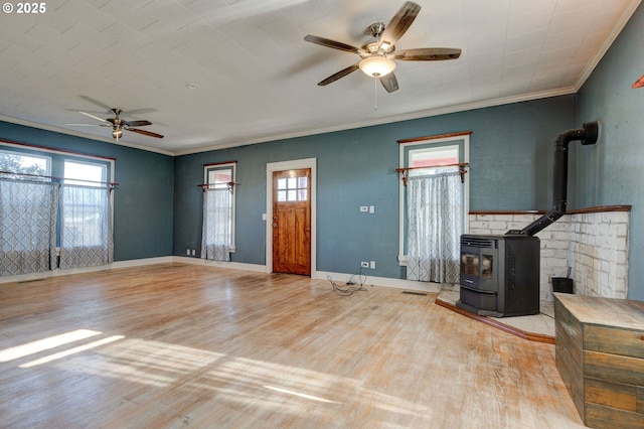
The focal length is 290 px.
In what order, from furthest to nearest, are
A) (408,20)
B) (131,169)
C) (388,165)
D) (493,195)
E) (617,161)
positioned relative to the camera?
(131,169), (388,165), (493,195), (617,161), (408,20)

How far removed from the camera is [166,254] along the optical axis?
25.0 ft

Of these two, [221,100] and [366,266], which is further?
[366,266]

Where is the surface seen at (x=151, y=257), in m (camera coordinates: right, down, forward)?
(-4.25, 1.07, 7.28)

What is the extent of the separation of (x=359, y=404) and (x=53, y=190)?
6679 mm

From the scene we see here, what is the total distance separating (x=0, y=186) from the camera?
4.92 metres

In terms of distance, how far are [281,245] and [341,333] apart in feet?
11.4

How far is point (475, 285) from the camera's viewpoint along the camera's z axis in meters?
3.35

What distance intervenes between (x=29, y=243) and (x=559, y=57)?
839 cm

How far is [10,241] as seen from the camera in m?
5.04

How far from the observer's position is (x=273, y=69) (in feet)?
11.2

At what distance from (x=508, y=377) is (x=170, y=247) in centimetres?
777

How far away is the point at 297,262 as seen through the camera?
5957 millimetres

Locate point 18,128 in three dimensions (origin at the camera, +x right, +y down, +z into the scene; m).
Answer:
(-5.41, -1.54, 5.21)

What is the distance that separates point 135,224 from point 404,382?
23.2 ft

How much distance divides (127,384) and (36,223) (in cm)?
518

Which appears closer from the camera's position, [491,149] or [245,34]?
[245,34]

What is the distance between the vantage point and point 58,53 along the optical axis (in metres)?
3.06

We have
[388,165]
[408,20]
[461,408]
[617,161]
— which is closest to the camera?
[461,408]

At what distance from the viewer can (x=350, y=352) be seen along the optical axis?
2.49 m

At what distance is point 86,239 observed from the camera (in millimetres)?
5992

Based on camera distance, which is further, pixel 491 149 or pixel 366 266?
pixel 366 266

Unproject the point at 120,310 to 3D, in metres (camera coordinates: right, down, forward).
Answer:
(-2.49, 1.19, 3.61)
